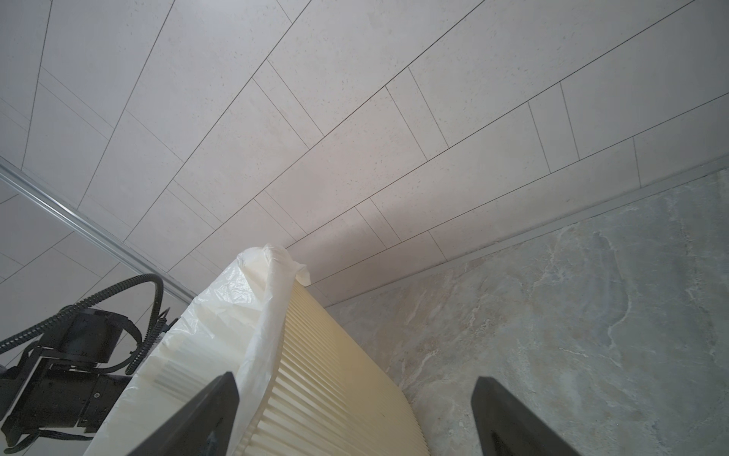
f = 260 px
The distance from the fingertips to the cream ribbed bin located at (327, 374) is 152 mm.
